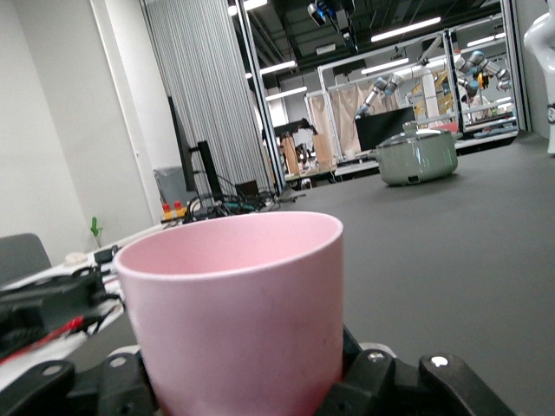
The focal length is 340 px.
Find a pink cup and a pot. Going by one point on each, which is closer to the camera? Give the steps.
Pink cup: pixel (234, 298), depth ≈ 7.8 cm
Pot: pixel (414, 156), depth ≈ 103.7 cm
Depths: 7.8 < 103.7
Closer: pink cup
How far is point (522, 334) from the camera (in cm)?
24.2
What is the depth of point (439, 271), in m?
0.38
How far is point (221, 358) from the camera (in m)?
0.08
